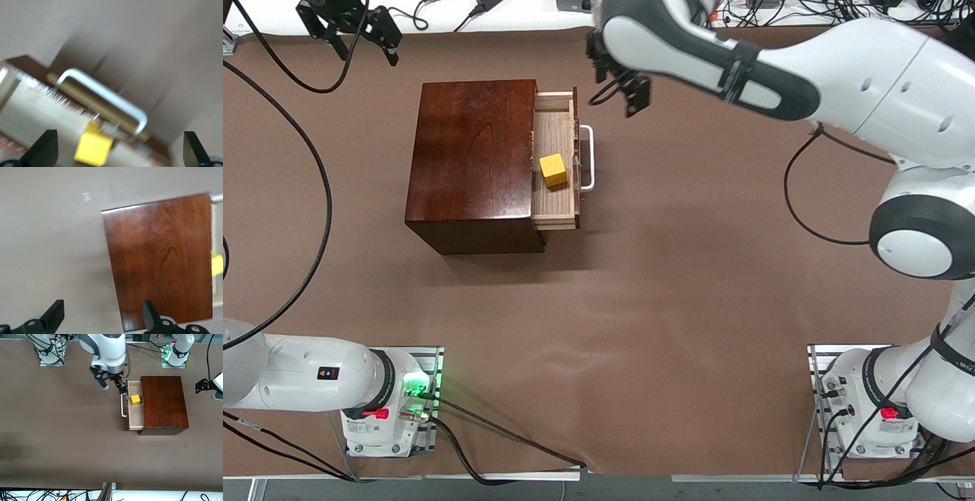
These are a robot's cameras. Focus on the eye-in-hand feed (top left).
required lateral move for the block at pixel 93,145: left
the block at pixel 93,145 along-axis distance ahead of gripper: 18.8 centimetres
